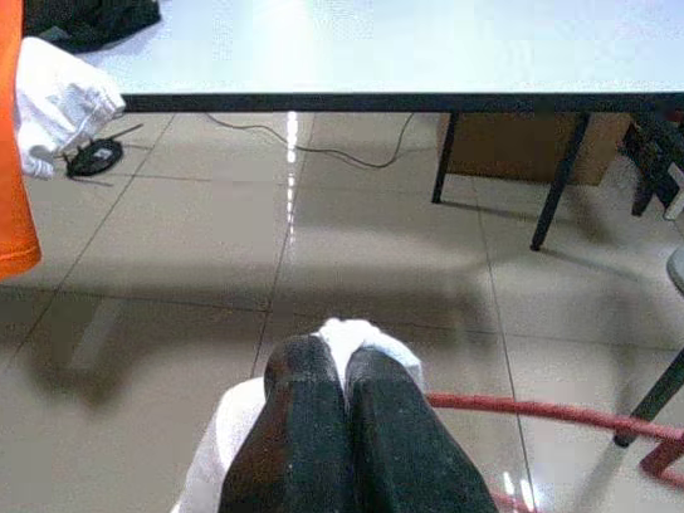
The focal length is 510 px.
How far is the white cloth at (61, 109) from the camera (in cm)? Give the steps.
Real size ≈ 9.2 cm
Endpoints: (16, 107), (121, 112)
Size in pixels = √((121 − 16)² + (112 − 107)²) = 105 px
Depth = focal length × real size / size in pixels = 510 × 9.2 / 105 = 44.7 cm
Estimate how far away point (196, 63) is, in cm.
50.0
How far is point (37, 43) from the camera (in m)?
0.458
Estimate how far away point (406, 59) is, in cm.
49.5
